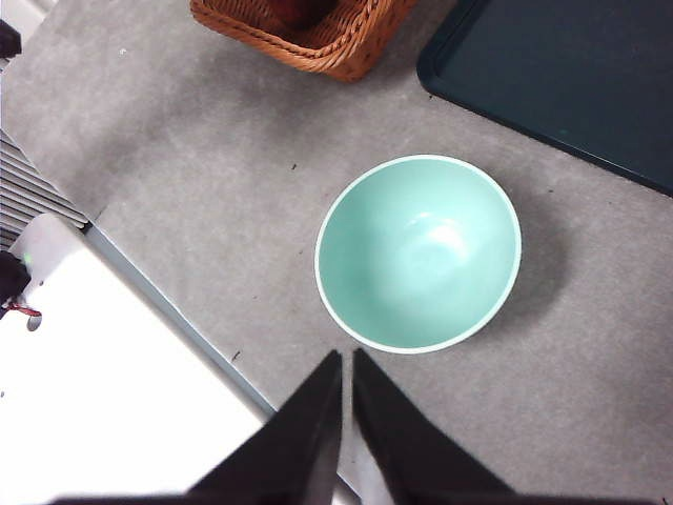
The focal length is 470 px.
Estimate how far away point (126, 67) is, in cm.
53.1
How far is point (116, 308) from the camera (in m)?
0.421
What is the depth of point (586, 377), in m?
0.267
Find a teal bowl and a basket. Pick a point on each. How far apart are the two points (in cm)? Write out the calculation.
Teal bowl: pixel (419, 244), depth: about 32.8 cm
Basket: pixel (344, 44), depth: about 33.5 cm
Gap in the image plane: about 15.0 cm
Depth gap = 33.5 - 32.8 = 0.7 cm
Total distance = sqrt(gap in the image plane^2 + depth gap^2) = sqrt(15.0^2 + 0.7^2) = 15.0 cm
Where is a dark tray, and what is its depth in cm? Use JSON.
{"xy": [571, 73], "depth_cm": 32.4}
